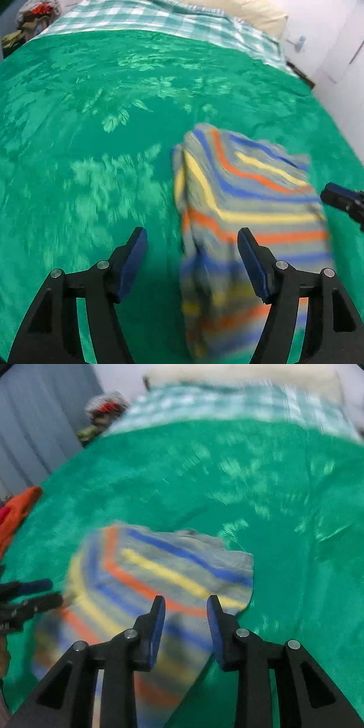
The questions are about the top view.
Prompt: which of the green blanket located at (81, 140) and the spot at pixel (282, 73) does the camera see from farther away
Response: My answer is the spot at pixel (282, 73).

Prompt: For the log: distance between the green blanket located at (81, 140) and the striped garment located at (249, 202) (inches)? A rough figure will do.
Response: ~8 inches

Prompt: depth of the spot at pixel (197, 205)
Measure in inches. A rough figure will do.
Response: That's 6 inches.

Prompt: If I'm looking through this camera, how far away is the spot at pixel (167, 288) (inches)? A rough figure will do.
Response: Looks like 5 inches.

